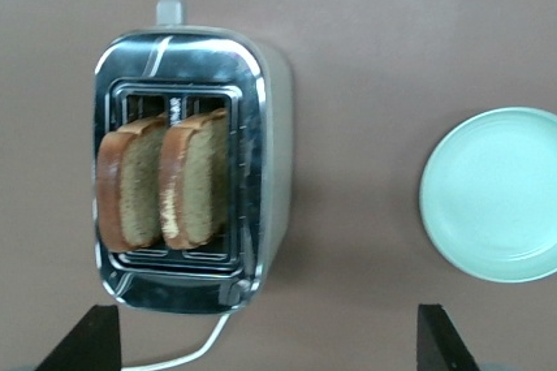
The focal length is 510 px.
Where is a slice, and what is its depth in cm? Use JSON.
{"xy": [129, 152], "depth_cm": 39.6}
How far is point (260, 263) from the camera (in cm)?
43.2
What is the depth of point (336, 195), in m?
0.600
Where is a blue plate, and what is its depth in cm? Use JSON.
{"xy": [513, 189], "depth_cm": 57.1}
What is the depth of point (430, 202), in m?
0.574
